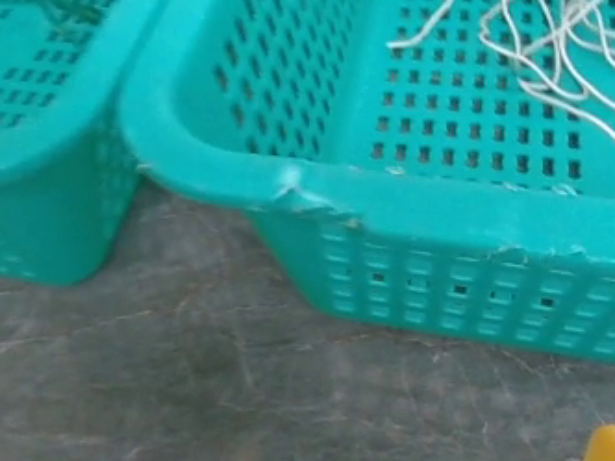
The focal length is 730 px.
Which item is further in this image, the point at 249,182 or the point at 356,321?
the point at 356,321

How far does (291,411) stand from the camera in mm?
229

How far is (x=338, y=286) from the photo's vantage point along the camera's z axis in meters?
0.214

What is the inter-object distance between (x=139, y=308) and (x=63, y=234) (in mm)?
45

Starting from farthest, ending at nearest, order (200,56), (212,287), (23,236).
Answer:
(212,287) → (23,236) → (200,56)

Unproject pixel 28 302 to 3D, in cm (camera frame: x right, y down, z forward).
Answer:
(-10.1, 2.6, 25.5)

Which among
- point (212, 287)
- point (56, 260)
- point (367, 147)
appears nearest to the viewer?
point (56, 260)

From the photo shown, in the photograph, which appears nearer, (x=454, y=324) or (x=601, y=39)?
(x=454, y=324)

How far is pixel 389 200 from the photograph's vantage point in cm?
14.2

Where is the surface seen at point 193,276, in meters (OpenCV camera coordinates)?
(-0.041, 0.017, 0.260)

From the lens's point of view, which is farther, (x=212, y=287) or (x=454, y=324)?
(x=212, y=287)

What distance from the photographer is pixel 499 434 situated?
0.733 feet

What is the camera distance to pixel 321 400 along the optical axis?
9.08 inches

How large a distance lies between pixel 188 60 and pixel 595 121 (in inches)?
6.98

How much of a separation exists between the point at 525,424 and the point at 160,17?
0.157m

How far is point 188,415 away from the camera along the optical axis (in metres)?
0.228

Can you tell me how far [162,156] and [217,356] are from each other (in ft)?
0.344

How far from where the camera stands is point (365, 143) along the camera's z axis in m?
0.292

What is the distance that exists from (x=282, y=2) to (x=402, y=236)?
12.8 cm

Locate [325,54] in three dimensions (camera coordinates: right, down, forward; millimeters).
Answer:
(6, -68, 281)

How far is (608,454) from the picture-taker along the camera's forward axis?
9.5 cm

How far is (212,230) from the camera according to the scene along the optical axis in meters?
0.272
